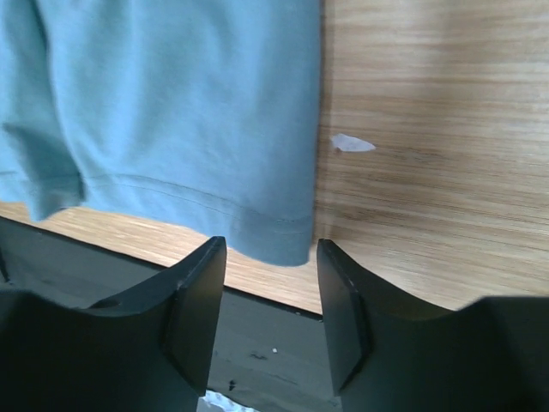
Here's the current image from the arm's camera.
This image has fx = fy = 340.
### Locate the small white scrap with one point.
(352, 143)

### Compute the depth of point (330, 312) in camera coordinates.
4.5 inches

### I'm wondering how far point (138, 258) is from point (78, 122).
4.1 inches

